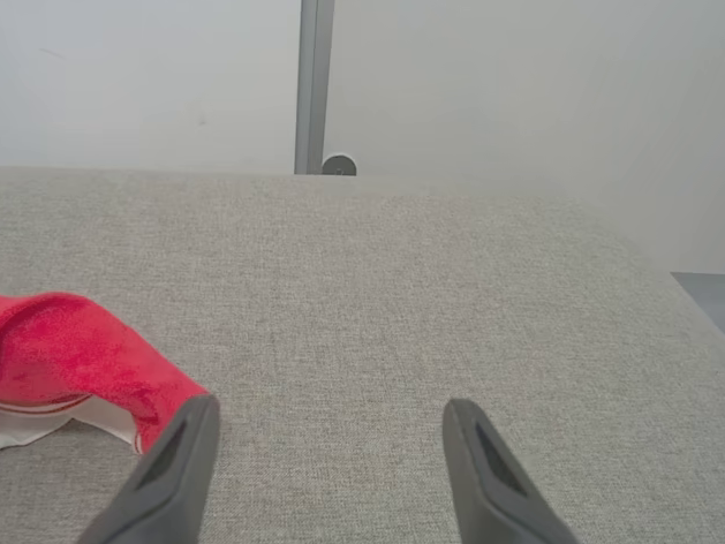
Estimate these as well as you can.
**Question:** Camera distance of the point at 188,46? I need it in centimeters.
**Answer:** 56.0 cm

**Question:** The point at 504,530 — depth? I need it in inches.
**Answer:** 3.1 in

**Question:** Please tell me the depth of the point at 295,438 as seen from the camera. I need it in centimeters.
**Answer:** 22.5 cm

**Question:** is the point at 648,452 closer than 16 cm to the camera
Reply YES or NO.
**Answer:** NO

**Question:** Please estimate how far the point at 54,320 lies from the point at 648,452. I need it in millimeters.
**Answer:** 246 mm

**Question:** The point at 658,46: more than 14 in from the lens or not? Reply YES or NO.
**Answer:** YES

